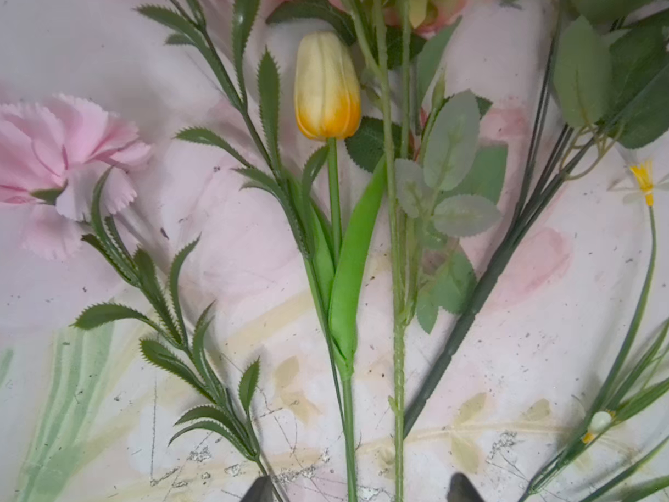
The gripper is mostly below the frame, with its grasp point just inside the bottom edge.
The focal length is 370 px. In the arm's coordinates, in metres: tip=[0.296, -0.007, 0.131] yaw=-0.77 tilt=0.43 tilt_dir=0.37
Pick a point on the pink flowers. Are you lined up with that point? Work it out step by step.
Pink flowers: pixel (399, 367)
Spot straight below the gripper: (322, 364)
Gap right in the image ≈ 0.039 m
Gap up in the image ≈ 0.002 m
Image right, in the arm's axes = (cos(yaw), sin(yaw)) = (cos(-0.77), sin(-0.77)) = (0.718, -0.696)
Image up, in the arm's axes = (-sin(yaw), cos(yaw)) = (0.696, 0.718)
Move = gap right × image right + gap up × image up = 0.039 × (0.718, -0.696) + 0.002 × (0.696, 0.718) = (0.029, -0.026) m
Target = tip + move = (0.296, -0.007) + (0.029, -0.026) = (0.325, -0.033) m
Distance to move = √(0.029² + (-0.026)²) = 0.039 m
Lined up (within 0.02 m)? 0.039 ≥ 0.02, so no
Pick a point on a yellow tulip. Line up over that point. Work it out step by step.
Yellow tulip: pixel (327, 88)
Spot straight below the gripper: (322, 364)
Gap right in the image ≈ 0.000 m
Gap up in the image ≈ 0.128 m
Image right, in the arm's axes = (cos(yaw), sin(yaw)) = (cos(-0.77), sin(-0.77)) = (0.718, -0.696)
Image up, in the arm's axes = (-sin(yaw), cos(yaw)) = (0.696, 0.718)
Move = gap right × image right + gap up × image up = 0.000 × (0.718, -0.696) + 0.128 × (0.696, 0.718) = (0.089, 0.092) m
Target = tip + move = (0.296, -0.007) + (0.089, 0.092) = (0.385, 0.085) m
Distance to move = √(0.089² + 0.092²) = 0.128 m
Lined up already (within 0.02 m)? 0.128 ≥ 0.02, so no
